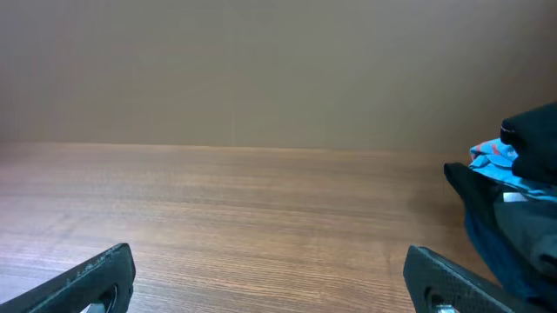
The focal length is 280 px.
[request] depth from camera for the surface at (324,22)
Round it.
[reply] 51 centimetres
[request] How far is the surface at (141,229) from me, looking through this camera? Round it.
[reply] 40 centimetres
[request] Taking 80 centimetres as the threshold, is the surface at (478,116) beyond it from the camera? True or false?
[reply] False
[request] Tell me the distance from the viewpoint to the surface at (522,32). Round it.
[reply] 46 centimetres
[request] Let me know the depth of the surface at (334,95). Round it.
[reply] 57 centimetres
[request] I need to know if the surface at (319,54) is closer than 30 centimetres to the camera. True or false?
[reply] False
